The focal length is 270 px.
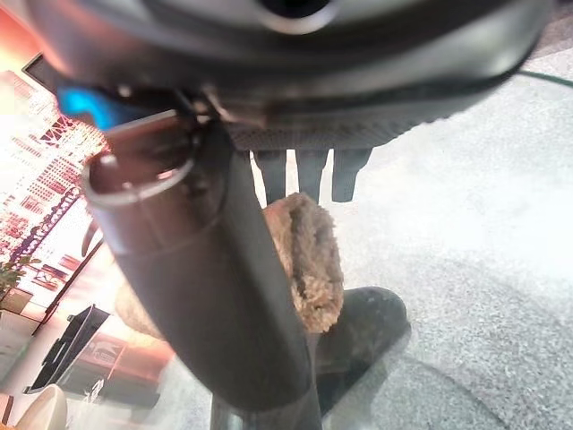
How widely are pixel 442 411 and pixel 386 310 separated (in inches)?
5.61

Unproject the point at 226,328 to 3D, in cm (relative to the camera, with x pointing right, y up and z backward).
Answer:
(-1.6, -2.8, -7.2)

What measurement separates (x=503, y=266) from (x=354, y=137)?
45.8 cm

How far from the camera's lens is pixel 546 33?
0.568m

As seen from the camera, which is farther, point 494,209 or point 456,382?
point 494,209

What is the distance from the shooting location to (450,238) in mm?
480

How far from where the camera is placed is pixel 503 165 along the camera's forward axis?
489 millimetres

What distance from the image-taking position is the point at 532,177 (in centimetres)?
44.3

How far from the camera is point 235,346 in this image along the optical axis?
76mm

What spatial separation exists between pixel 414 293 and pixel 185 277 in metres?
0.490

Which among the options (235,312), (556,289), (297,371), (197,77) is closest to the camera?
(197,77)

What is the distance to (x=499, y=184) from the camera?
0.475 m

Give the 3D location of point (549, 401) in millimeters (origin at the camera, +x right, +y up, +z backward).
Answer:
(303, -205, -302)

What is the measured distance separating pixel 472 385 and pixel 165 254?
0.449 meters

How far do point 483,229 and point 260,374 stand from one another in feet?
1.636

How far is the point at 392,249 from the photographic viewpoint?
1.802ft

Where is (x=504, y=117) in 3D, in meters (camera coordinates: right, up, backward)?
(0.439, 0.212, -0.539)

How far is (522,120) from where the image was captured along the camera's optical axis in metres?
0.510

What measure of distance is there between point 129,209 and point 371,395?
0.496 metres

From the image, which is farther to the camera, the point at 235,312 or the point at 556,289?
the point at 556,289

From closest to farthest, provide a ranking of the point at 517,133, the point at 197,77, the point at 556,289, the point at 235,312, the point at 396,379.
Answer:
the point at 197,77
the point at 235,312
the point at 556,289
the point at 396,379
the point at 517,133

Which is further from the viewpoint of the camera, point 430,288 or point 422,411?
point 430,288

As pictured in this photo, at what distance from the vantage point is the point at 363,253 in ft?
1.954
